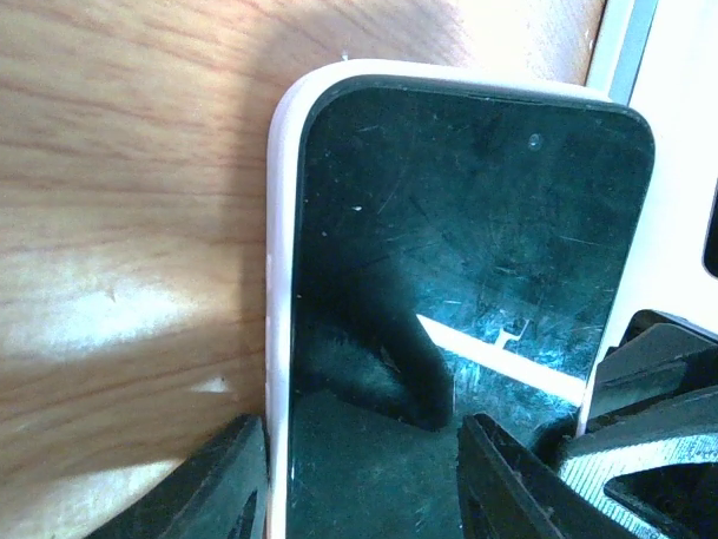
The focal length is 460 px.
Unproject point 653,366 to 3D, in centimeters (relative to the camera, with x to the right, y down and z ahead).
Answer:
(8.9, 2.9, 13.8)

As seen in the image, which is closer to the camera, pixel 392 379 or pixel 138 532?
pixel 138 532

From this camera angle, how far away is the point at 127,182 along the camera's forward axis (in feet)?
0.21

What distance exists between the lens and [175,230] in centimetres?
7.0

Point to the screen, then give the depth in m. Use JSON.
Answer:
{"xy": [454, 262], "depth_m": 0.097}

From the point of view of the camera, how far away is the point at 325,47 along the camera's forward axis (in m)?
0.09

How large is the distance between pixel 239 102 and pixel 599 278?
97 millimetres

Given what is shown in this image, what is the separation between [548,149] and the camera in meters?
0.10

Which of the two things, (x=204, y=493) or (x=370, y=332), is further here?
(x=370, y=332)

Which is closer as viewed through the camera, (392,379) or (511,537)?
(511,537)

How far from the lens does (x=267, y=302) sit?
89 millimetres

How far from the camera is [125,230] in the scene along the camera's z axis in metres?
0.06

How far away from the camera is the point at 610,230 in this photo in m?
0.11

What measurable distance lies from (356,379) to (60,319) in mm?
54

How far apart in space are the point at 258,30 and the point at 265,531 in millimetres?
102

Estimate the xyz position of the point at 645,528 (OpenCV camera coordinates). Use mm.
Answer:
(73, 66, 117)

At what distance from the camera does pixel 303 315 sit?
83mm

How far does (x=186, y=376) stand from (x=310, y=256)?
30mm
